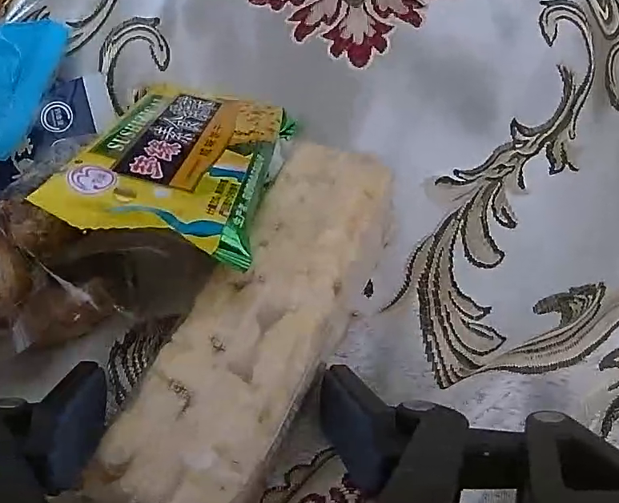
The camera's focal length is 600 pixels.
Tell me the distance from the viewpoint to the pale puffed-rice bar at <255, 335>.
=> 13.3 cm.
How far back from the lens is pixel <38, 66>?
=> 19.8 cm.
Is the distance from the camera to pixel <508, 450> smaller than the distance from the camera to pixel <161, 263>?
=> Yes.
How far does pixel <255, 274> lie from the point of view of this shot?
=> 14.9 cm.
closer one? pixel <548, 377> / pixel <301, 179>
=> Pixel <548, 377>.
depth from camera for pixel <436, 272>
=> 19.1 cm.
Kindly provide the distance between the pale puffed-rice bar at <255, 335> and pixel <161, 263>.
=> 4.8 cm.
